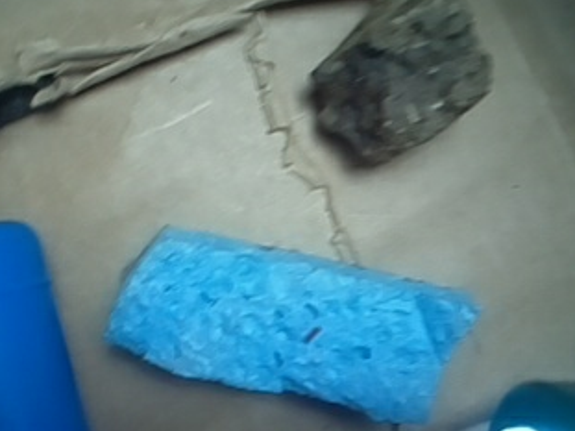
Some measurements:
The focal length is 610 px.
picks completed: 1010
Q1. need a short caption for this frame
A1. Sponge and rough chunk on a tan surface

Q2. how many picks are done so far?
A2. 1010 picks

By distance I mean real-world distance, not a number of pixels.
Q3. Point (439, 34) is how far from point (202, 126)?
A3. 5.5 cm

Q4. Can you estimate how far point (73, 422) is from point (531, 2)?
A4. 14.3 cm

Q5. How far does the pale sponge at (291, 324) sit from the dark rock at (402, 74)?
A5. 5.5 cm

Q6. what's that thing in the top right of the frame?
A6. a rough, dark rock-like chunk

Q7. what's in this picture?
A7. A light blue sponge-like block and a rough brownish-grey chunk sit on a tan surface, with a beige strip of material along the top left and blue objects at the lower edges.

